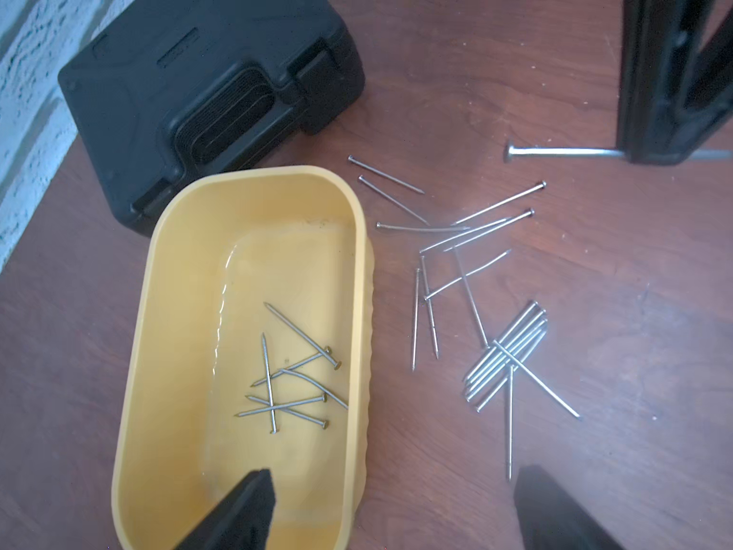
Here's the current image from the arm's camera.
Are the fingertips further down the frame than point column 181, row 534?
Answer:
No.
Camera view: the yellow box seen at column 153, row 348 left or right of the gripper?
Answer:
Left.
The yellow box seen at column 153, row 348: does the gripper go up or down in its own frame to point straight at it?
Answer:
Down.
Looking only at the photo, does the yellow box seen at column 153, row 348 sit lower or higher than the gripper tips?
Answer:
Higher.
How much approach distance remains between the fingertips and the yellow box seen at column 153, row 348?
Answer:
Roughly 125 millimetres.
